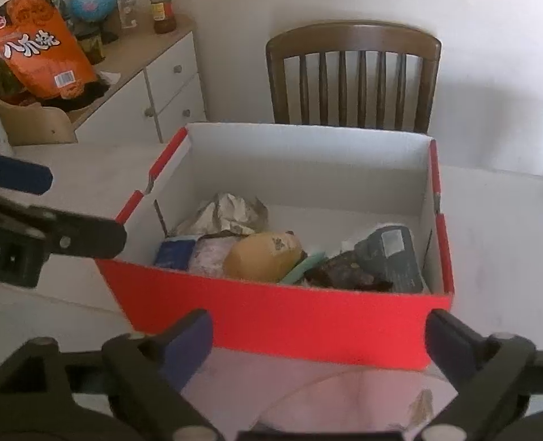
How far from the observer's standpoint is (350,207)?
486 mm

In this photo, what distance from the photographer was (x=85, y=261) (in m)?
0.472

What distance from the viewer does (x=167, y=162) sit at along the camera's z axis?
42.6cm

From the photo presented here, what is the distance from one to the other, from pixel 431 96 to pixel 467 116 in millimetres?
173

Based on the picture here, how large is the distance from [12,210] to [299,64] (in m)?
1.012

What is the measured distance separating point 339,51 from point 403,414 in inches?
36.72

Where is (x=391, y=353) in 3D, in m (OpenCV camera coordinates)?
(0.095, 0.107, 0.318)

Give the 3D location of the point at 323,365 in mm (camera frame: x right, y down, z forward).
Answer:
(43, 125, 349)

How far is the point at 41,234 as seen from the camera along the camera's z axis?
0.465 ft

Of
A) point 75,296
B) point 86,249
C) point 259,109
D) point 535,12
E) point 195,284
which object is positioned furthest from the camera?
point 259,109

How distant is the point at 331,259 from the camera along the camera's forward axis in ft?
1.220

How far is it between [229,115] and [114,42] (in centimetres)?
43.3

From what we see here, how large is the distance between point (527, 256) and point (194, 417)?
454mm

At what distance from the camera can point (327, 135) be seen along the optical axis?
0.432 metres

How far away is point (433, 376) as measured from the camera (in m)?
0.325

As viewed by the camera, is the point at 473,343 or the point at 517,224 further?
the point at 517,224

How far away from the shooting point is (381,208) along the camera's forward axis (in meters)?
0.475

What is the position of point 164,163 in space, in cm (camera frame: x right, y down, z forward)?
(-11.0, -5.8, 42.2)

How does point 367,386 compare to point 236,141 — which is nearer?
point 367,386

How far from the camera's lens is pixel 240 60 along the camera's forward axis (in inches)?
46.31

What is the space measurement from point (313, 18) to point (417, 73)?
319mm

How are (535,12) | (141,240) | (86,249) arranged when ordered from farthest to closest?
1. (535,12)
2. (141,240)
3. (86,249)

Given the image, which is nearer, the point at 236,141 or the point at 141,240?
the point at 141,240
